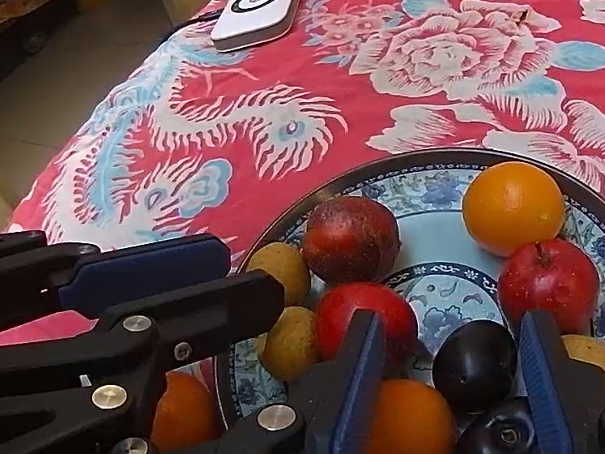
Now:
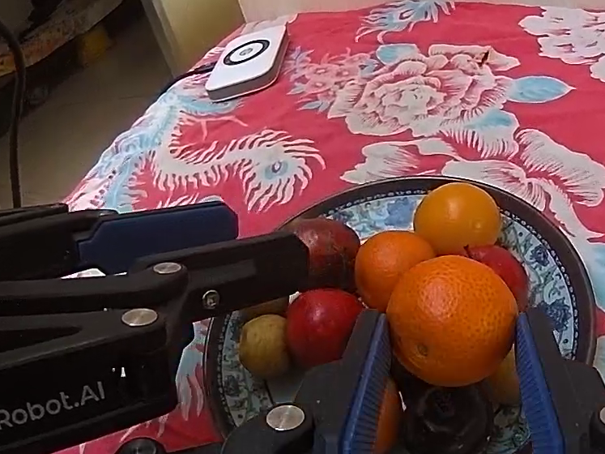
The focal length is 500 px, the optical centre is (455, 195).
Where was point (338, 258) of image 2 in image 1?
[373, 246]
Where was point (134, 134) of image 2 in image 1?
[130, 87]
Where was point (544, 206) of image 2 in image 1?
[600, 188]
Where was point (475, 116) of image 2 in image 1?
[517, 81]
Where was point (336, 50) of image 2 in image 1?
[356, 0]
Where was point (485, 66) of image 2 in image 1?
[524, 26]
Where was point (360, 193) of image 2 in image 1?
[393, 165]
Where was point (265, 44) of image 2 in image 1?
out of view
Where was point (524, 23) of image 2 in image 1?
out of view
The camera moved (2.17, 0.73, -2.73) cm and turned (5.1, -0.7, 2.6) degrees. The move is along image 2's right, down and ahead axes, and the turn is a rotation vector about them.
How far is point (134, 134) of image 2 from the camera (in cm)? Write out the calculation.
Match in image 1: (130, 87)
Lens distortion: too large to triangulate
Depth by eye ≈ 33.8 cm
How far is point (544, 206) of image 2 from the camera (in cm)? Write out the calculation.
Match in image 1: (600, 188)
Lens distortion: small
Without the rotation = (600, 188) rotated by (-5.1, 0.7, -2.6) degrees = (608, 226)
Parallax in x = 608 - 544 = 64 px
Pixels from centre = 608 - 455 = 153 px
Depth = (focal length · move right - pixels from centre · move ahead) / parallax = (500 · 2.17 - 153 · (-2.73)) / 64 = (1085 - (-417.69)) / 64 = 1502.69 / 64 = 23.5 cm
